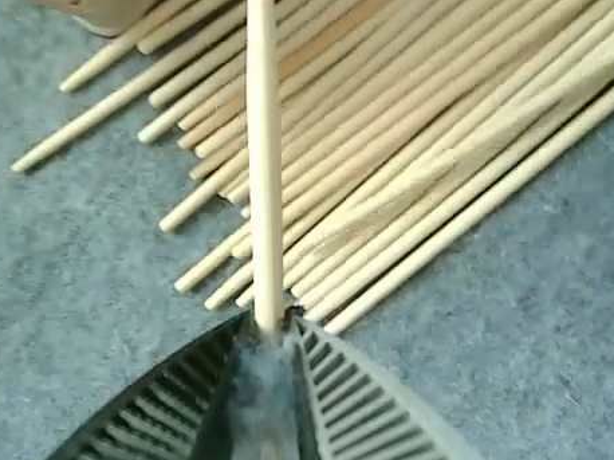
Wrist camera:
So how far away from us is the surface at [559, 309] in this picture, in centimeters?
Approx. 21.8 cm.
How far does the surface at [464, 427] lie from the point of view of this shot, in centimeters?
Approx. 23.0 cm.
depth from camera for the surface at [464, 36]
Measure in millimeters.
Approx. 210 mm.
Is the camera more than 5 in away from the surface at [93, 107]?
Yep.
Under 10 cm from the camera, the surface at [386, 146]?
Nope.
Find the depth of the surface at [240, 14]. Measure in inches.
Approx. 8.9 in.
